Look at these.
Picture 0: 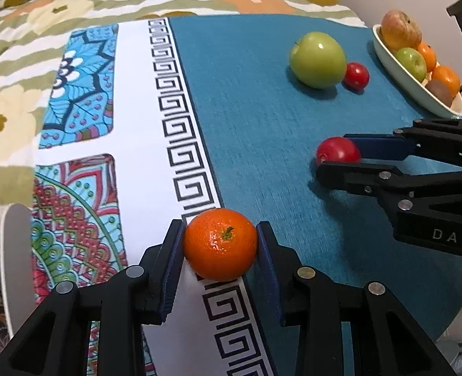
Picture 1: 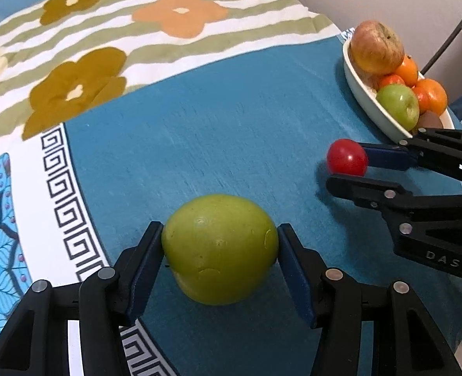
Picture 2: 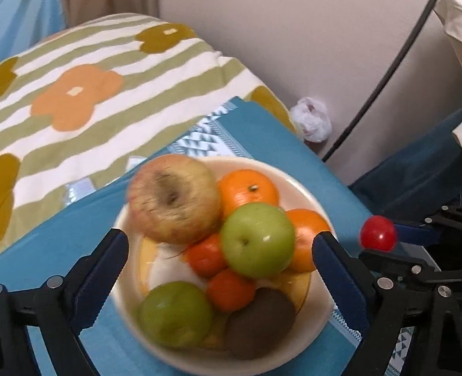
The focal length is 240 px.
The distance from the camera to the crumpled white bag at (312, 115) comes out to 73.5 centimeters.
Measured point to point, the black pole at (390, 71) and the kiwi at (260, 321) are 51.1 centimeters apart.
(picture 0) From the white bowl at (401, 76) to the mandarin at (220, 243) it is 29.9 centimeters.
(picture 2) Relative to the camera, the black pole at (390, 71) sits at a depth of 37.8 centimeters.
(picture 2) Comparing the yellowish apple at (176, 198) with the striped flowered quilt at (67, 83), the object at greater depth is the striped flowered quilt.
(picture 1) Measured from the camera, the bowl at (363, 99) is 20.5 centimeters away.
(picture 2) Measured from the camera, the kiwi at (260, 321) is 15.5 centimeters away.
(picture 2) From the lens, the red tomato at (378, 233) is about 14.9 centimeters away.
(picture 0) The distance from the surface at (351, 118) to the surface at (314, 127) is 5.0 centimeters.
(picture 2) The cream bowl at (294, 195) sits 23.2 centimeters from the camera.
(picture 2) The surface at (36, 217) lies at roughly 35.1 centimeters from the camera.
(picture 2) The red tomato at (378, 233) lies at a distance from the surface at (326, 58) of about 67.1 centimeters.
